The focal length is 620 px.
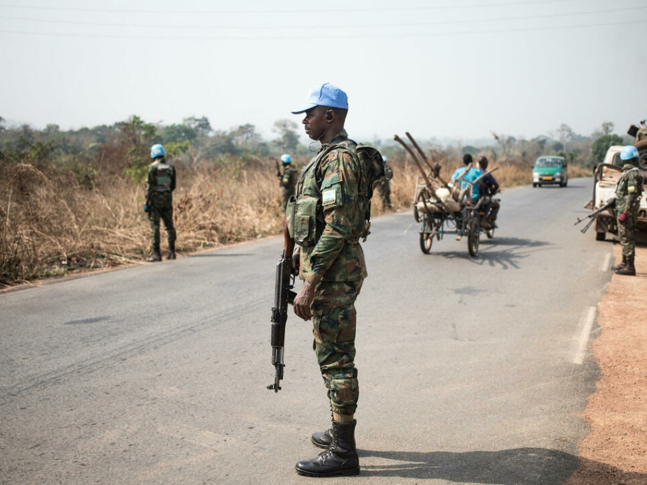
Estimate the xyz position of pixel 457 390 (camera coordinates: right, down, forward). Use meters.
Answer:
(1.03, 1.13, 4.73)

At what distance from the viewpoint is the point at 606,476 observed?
337cm

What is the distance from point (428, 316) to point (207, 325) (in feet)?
8.00

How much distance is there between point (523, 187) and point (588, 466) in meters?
33.5

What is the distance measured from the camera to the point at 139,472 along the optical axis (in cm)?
344

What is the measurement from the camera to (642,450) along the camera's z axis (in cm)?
368

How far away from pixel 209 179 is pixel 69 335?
35.1ft

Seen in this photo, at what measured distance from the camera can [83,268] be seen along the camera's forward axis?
10311mm

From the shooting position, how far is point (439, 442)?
12.5ft

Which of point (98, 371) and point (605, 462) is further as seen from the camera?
point (98, 371)

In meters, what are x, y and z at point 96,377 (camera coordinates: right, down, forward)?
(-1.81, 1.08, 4.97)

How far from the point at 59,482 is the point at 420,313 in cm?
461

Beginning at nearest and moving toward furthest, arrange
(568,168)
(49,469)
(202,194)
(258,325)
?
(49,469) < (258,325) < (202,194) < (568,168)

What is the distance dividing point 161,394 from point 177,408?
0.32 meters

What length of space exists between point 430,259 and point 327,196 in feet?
25.9

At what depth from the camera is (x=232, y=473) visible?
3.44 meters

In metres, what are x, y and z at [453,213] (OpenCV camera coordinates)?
(2.29, -0.51, 10.85)

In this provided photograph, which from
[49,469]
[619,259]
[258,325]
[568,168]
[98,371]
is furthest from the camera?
[568,168]

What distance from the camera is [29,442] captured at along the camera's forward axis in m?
3.81

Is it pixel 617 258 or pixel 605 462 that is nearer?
pixel 605 462

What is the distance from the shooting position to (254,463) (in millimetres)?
3551

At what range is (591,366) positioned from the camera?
526 centimetres

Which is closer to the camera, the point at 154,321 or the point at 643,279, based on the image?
the point at 154,321
